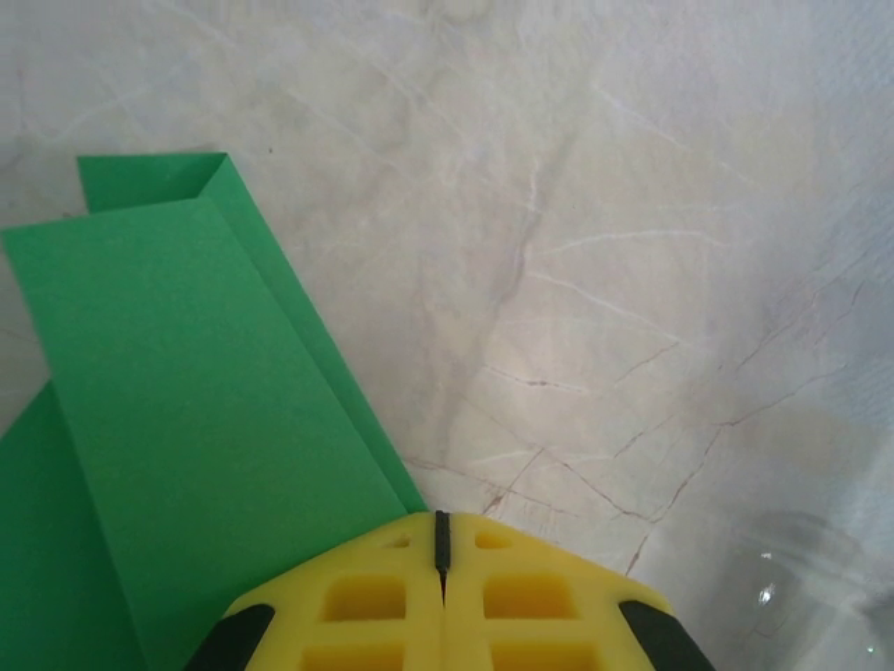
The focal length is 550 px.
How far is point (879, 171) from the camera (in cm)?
19.4
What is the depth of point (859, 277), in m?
0.197
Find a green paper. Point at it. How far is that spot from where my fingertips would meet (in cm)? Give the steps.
Where the fingertips would meet: pixel (443, 545), depth ≈ 9.3 cm
Green paper: pixel (228, 464), depth ≈ 6.7 cm
Forward = object depth − fingertip depth = 6.7 − 9.3 = -2.6 cm
Right of the fingertips ≈ -2.7 cm
Down from the fingertips ≈ -2.0 cm
Total distance = √(forward² + right² + down²) = √((-2.6)² + (-2.7)² + (-2.0)²) = 4.2 cm
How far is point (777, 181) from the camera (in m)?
0.151
